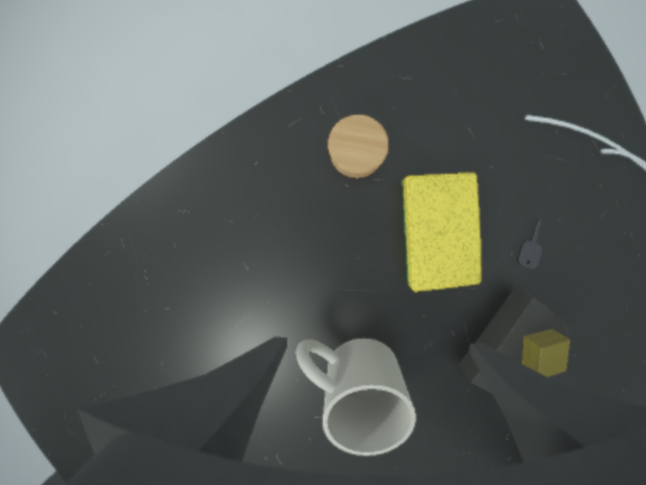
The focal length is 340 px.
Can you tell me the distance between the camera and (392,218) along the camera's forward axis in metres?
0.28

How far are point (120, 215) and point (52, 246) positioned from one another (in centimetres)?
130.8

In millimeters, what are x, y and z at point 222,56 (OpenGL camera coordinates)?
(-372, 643, -1025)

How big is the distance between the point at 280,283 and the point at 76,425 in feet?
1.28

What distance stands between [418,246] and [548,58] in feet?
0.82

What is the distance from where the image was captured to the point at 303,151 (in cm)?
28.3

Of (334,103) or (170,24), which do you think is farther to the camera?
(170,24)

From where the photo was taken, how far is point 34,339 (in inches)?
13.00

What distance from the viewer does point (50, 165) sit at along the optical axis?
1.11 meters

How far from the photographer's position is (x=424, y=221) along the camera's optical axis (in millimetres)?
259

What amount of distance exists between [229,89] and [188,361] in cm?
98.3

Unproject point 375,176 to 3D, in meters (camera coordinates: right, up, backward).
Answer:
(0.045, 0.057, -0.282)

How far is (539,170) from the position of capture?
0.27m

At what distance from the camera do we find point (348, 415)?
0.27m

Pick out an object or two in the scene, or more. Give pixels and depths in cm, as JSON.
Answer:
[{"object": "cylinder", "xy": [357, 145], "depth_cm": 24.3}, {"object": "sponge", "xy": [441, 230], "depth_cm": 25.9}, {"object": "key", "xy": [530, 249], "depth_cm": 27.6}, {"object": "mug", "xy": [367, 409], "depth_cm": 27.9}, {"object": "cube", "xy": [545, 352], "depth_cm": 21.8}, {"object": "box", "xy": [513, 330], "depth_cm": 24.9}]

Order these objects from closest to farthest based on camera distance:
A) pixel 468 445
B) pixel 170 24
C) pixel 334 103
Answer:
pixel 334 103 < pixel 468 445 < pixel 170 24

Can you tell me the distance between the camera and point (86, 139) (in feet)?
3.58

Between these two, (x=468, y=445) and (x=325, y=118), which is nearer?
(x=325, y=118)
